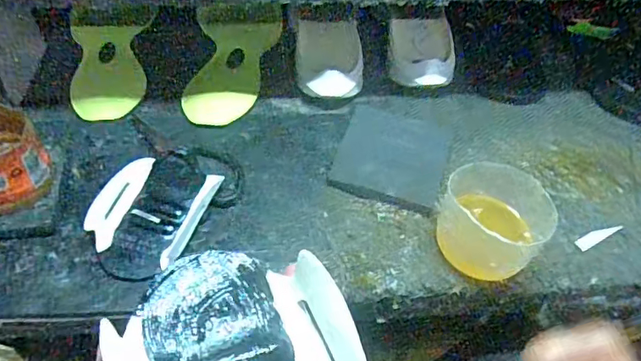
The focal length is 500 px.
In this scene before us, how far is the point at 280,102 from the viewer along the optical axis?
651mm

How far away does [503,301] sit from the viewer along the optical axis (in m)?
0.491

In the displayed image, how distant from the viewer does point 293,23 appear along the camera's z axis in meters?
0.689

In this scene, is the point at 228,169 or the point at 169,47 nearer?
the point at 228,169

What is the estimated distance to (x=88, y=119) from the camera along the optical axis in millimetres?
618

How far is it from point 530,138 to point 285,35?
344mm

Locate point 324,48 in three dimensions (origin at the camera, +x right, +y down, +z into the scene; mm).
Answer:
(6, -177, 677)

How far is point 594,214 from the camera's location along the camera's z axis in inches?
21.16

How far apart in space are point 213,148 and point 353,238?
0.199m

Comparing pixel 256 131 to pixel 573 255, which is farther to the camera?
pixel 256 131

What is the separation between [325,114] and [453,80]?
6.57 inches

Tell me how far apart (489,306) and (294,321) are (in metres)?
0.304

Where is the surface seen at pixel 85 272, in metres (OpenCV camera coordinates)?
(-0.230, 0.090, 0.490)

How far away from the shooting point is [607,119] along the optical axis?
62.2 centimetres

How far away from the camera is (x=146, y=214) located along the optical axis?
1.686ft

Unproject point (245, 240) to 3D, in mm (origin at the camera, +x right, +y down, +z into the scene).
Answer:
(-77, 61, 515)

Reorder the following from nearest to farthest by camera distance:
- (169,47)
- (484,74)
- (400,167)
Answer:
(400,167) < (484,74) < (169,47)

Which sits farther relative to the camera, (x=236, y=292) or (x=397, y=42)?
(x=397, y=42)

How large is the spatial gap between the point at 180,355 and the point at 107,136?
1.447ft

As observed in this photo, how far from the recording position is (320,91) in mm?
632

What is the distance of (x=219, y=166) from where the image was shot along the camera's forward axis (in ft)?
1.869

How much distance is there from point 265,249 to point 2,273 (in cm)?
25.0

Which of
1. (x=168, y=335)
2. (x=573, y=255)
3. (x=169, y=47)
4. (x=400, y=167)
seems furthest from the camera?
(x=169, y=47)
